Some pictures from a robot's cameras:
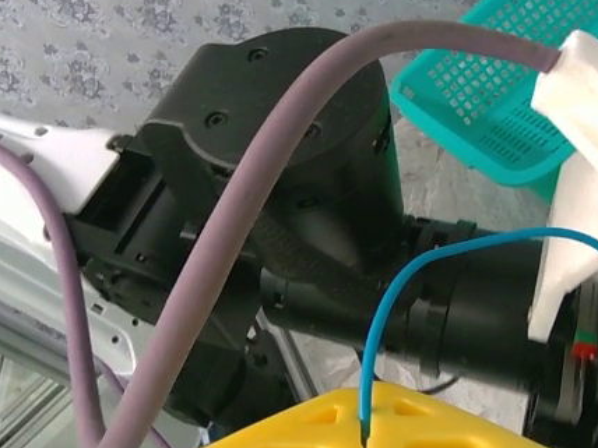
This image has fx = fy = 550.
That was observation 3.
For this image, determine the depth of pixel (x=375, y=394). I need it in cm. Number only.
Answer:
8.6
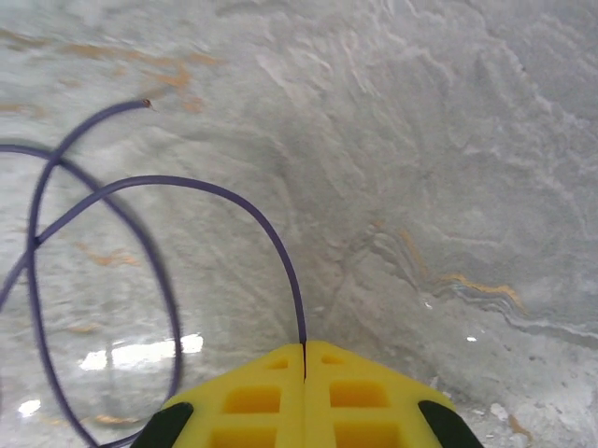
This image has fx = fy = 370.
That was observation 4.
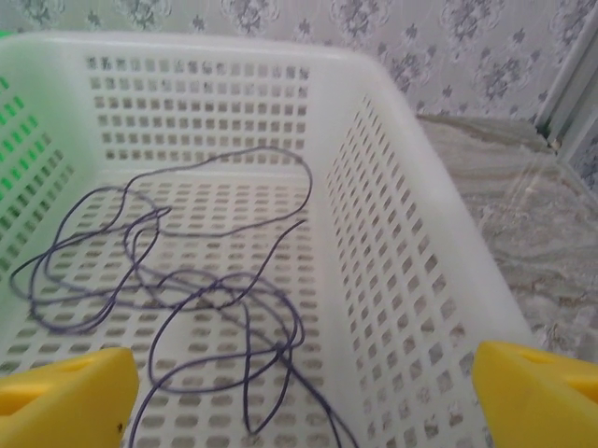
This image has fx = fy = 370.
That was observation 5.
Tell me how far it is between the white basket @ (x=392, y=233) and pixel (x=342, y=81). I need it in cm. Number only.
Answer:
14.4
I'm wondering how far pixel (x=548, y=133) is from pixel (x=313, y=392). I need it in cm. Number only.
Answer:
43.6
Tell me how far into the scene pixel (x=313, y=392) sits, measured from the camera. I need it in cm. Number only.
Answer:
18.7
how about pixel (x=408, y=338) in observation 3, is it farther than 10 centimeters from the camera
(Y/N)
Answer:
Y
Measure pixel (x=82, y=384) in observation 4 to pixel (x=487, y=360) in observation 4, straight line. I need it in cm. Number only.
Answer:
11.2
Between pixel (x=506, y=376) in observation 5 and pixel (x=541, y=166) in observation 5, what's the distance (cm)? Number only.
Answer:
34.9
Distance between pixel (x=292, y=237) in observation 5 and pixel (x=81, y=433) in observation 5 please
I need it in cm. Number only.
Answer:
20.0
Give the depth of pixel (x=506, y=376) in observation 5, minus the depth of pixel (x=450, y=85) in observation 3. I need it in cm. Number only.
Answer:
-49.2
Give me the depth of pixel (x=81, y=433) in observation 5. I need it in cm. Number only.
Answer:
7.3
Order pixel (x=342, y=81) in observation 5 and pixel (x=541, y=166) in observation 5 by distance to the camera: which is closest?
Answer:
pixel (x=342, y=81) in observation 5
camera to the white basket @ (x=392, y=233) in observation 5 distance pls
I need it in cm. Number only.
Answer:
17.6
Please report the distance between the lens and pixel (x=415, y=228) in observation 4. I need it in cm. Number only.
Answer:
9.3
